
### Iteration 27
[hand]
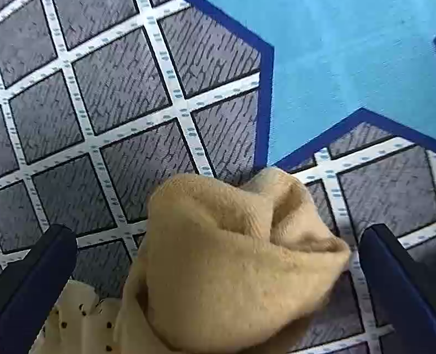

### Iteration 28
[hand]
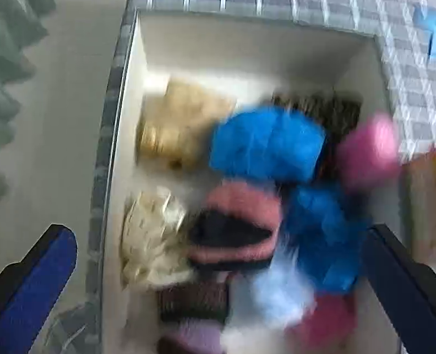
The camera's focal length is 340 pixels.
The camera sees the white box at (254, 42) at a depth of 27.4 cm.
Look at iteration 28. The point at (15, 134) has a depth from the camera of 85.7 cm.
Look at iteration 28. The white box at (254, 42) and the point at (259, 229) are 16.0 cm apart.
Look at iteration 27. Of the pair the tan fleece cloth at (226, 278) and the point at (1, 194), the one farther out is the point at (1, 194).
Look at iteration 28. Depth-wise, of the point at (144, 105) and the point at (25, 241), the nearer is the point at (144, 105).
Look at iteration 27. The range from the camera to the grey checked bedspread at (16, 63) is 13.6 cm.
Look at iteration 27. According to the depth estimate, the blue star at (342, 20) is 11.0 cm from the camera.
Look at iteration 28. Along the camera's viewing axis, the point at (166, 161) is 27.8 cm out.
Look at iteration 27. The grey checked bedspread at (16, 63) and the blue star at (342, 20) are 14.7 cm apart.
